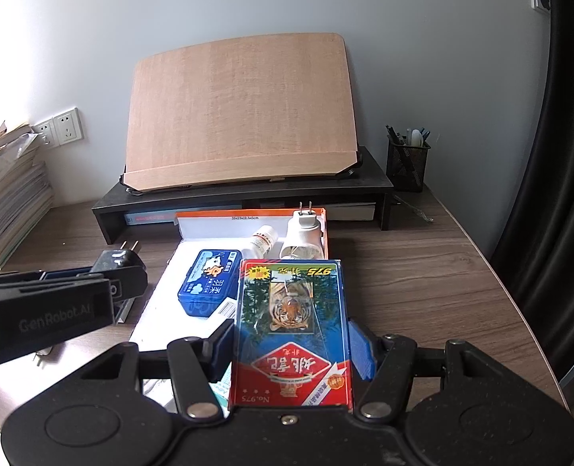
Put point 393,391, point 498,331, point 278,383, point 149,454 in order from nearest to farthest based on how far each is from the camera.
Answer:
point 149,454
point 393,391
point 278,383
point 498,331

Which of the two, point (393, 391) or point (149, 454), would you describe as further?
point (393, 391)

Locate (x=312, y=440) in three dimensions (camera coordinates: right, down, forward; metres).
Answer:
(0.005, 0.039, 0.046)

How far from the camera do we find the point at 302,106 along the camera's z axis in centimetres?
44.3

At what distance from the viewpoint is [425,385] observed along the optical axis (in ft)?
0.751

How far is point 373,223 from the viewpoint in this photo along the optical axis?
46.7cm

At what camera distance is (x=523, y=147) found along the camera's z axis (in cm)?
55.8

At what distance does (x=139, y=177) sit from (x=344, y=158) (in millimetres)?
325

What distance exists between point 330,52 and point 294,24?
0.338 ft

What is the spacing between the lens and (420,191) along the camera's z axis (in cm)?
55.6

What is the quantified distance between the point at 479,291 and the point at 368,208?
21.4 cm

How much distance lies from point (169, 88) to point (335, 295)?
481mm

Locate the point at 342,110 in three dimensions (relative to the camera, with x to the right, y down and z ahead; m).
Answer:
(0.088, -0.197, 0.441)

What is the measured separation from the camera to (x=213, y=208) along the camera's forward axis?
437mm

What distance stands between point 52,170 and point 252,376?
2.708 ft

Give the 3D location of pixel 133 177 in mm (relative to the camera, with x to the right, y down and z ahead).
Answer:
(-252, -95, 438)

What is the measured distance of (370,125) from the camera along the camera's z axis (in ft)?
1.863

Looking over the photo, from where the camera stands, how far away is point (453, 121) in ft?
1.796

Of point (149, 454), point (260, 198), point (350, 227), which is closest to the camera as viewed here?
point (149, 454)

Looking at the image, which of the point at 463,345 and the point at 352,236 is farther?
the point at 352,236

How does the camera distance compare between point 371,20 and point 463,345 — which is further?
point 371,20

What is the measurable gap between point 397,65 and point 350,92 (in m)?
0.166

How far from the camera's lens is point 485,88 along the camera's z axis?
497 mm
